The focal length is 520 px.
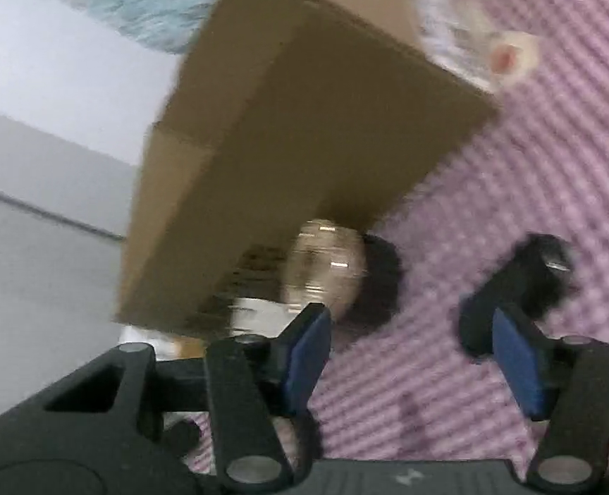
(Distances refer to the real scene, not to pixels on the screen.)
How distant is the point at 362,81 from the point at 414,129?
0.045m

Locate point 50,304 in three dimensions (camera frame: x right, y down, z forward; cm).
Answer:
(-68.6, 16.1, 128.3)

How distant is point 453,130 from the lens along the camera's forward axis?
273 millimetres

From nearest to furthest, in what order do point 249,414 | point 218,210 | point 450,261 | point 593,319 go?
point 249,414
point 593,319
point 450,261
point 218,210

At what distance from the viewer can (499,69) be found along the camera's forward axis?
0.255 metres

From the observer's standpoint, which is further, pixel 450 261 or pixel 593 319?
pixel 450 261

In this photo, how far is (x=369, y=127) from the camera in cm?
26.9

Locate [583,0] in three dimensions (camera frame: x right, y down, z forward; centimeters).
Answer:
(13.5, -12.2, 21.2)

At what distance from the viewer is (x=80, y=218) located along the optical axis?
1364mm

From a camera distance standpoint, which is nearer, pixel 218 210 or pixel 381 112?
pixel 381 112

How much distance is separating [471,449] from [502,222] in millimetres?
105

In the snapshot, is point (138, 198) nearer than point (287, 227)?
No

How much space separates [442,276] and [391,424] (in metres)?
0.081

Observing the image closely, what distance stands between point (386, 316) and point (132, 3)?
1568mm

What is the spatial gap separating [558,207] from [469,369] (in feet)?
0.272

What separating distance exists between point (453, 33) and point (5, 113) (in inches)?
46.43

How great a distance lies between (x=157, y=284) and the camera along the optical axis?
14.85 inches

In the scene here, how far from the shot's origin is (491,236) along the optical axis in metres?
0.233

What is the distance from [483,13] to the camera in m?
0.278

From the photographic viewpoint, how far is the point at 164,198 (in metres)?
0.458

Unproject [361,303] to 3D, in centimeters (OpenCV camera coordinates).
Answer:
(3.0, 3.0, 28.1)

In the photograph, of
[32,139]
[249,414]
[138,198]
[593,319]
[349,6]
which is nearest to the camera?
[249,414]

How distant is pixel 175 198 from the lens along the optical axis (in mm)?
466
